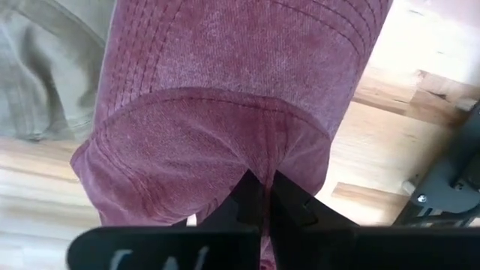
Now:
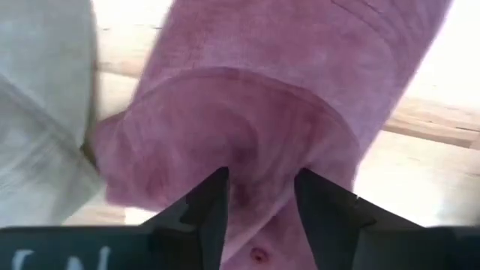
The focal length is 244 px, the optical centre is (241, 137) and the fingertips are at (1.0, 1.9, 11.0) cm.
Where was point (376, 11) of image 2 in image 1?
[330, 9]
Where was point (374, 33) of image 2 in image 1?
[331, 30]
